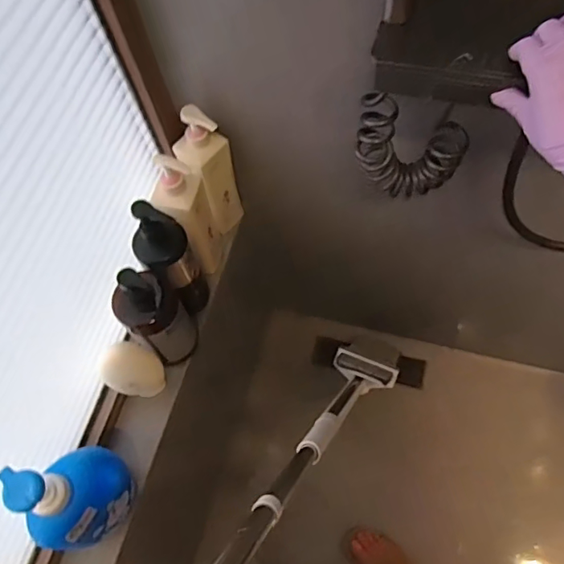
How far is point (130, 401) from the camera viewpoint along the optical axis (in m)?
0.90

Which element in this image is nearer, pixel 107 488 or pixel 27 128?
pixel 27 128

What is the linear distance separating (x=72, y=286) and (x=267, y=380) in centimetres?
80.7

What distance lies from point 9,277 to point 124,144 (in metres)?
0.28

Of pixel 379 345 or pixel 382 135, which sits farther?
pixel 379 345

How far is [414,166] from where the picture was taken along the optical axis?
70.9 centimetres

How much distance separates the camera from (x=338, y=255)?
1380 mm

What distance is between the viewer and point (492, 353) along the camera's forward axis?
1.47 meters

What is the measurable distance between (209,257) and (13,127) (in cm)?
42.4

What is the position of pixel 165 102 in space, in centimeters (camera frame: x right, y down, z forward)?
(-17.6, -27.2, 79.7)

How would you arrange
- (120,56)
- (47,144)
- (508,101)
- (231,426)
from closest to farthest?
(508,101) < (47,144) < (120,56) < (231,426)

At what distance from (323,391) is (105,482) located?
32.98 inches

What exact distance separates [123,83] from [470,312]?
1.08 m

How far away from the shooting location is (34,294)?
2.085ft

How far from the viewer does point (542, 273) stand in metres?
1.28

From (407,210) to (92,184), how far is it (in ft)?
2.61

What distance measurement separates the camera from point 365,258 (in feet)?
4.54

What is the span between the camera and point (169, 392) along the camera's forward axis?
0.89 metres

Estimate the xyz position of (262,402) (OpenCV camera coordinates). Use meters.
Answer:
(-0.053, 0.328, 1.416)

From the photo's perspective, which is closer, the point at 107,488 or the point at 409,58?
the point at 409,58

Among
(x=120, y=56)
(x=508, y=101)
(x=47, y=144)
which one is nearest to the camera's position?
(x=508, y=101)

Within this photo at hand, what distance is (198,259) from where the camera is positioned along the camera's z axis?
0.86m

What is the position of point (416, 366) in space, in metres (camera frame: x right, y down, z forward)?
(0.377, 0.238, 1.466)
